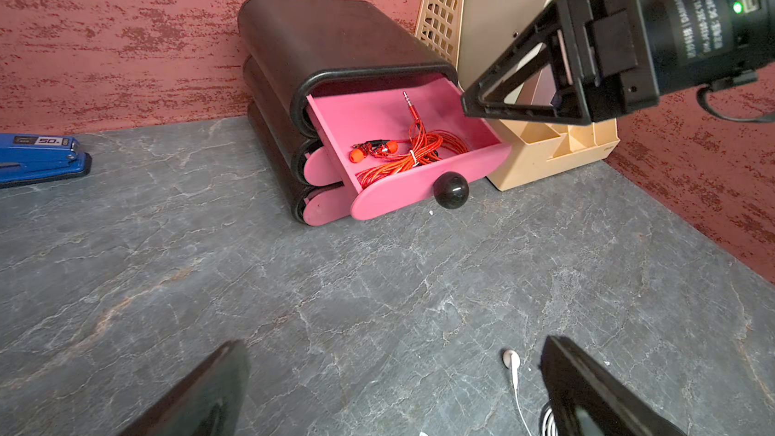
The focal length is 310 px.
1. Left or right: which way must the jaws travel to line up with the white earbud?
right
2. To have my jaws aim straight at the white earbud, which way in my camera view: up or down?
down
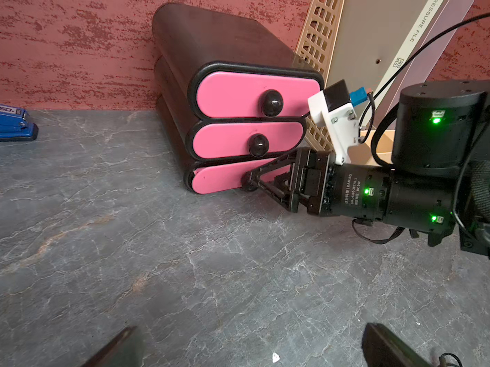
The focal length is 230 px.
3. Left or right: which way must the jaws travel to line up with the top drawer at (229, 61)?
left
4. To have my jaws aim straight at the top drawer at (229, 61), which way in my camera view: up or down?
up
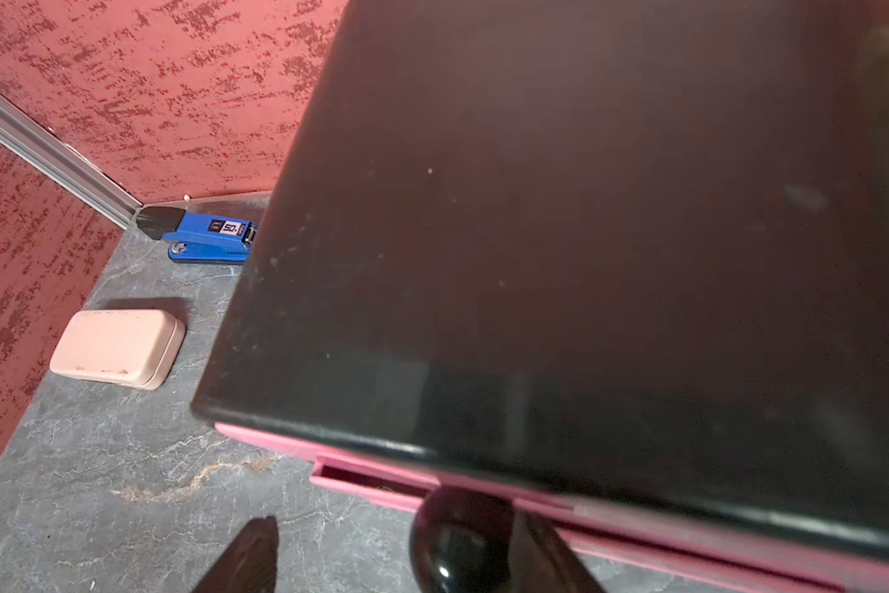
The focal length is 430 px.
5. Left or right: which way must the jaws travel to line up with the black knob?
right
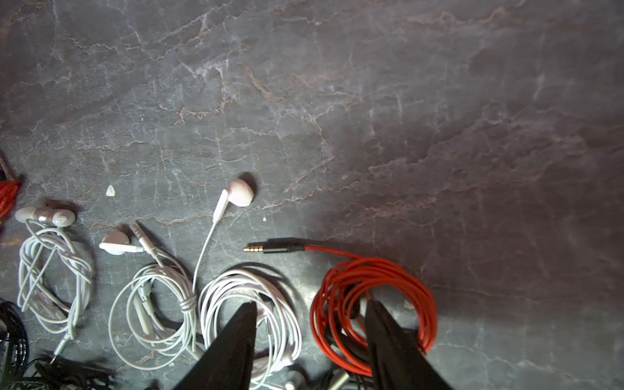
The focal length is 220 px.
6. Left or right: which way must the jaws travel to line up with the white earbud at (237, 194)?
left
